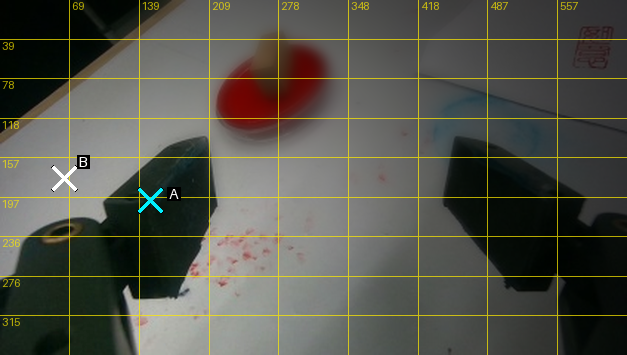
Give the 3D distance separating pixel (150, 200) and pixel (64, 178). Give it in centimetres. 24.6 cm
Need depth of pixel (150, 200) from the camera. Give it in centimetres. 7.0 cm
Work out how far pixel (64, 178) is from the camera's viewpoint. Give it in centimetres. 25.4 cm
